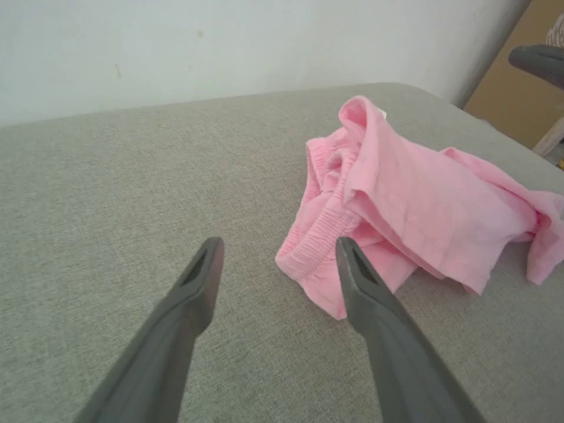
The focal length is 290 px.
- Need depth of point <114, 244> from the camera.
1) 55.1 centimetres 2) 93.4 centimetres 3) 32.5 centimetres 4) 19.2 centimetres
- 4
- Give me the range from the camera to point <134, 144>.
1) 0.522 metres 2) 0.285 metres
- 2
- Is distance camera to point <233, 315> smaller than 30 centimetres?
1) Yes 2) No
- 1
